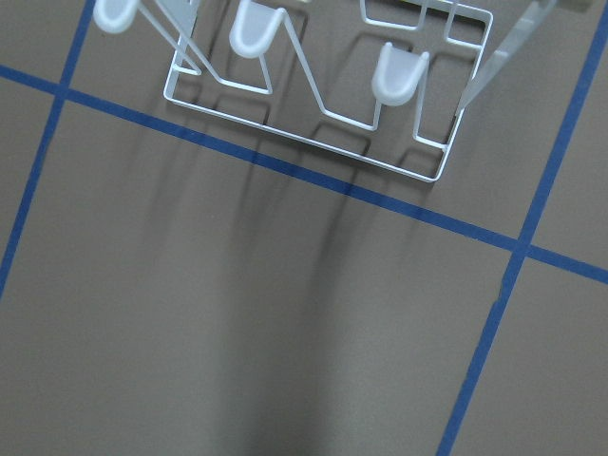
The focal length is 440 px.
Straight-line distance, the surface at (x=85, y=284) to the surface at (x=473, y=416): 33.6 centimetres.
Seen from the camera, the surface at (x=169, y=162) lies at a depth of 36.6 centimetres.
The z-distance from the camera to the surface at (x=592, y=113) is 32.6 centimetres.
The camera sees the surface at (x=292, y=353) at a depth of 35.6 centimetres.
